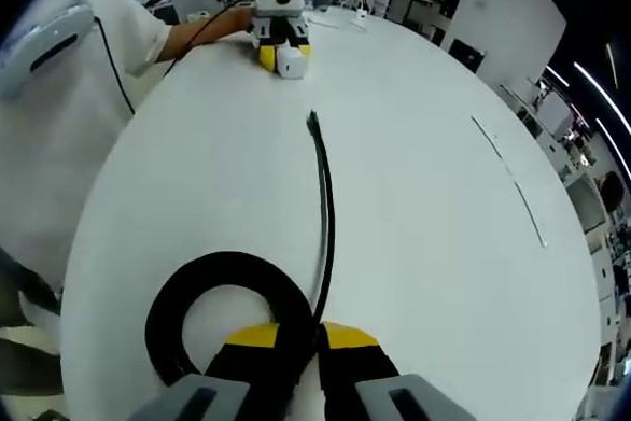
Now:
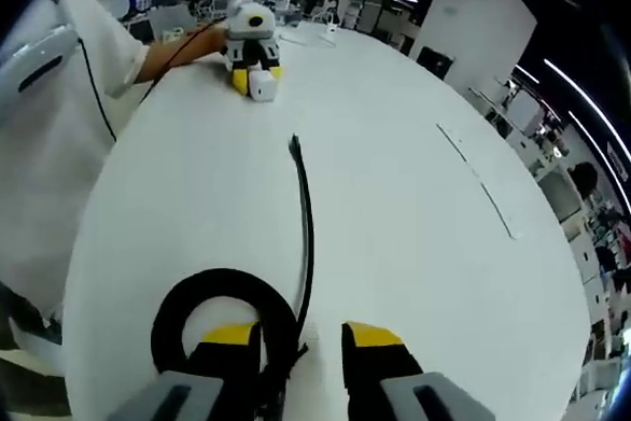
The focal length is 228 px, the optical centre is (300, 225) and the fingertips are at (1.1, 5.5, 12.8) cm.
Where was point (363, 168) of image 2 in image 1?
[393, 153]
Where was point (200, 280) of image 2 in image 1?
[207, 264]
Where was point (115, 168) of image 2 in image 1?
[131, 142]
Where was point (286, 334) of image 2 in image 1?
[301, 330]
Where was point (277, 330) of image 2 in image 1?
[290, 324]
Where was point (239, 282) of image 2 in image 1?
[250, 268]
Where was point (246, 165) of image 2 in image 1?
[268, 141]
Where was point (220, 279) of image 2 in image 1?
[228, 264]
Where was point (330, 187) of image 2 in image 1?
[355, 168]
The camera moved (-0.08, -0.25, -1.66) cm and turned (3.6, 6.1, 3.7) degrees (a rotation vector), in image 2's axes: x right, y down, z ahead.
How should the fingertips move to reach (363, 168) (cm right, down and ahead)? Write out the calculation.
Match in image 1: (393, 153)
Lens distortion: small
Corrected for the turn = (393, 153) rotated by (-3.6, -6.1, -3.7) degrees = (360, 166)
Shift in x = 360 - 363 = -3 px, too small to triangulate
Depth by eye ~ 25.1 cm
Right of the camera ~ 7.3 cm
Down from the camera ~ -6.6 cm
From the fingertips = (right, down, depth) - fingertips = (7.3, -6.6, 25.1) - (1.1, 5.5, 12.8) = (6.2, -12.1, 12.3) cm
Is that point where the fingertips would close? no
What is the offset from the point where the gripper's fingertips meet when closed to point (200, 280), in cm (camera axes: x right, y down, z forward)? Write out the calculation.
Match in image 1: (207, 264)
Lens distortion: too large to triangulate
Depth by eye ~ 13.9 cm
Right of the camera ~ -6.7 cm
Down from the camera ~ 3.7 cm
From the fingertips = (right, down, depth) - fingertips = (-6.7, 3.7, 13.9) - (1.1, 5.5, 12.8) = (-7.8, -1.8, 1.1) cm
Is that point where the fingertips would close? no
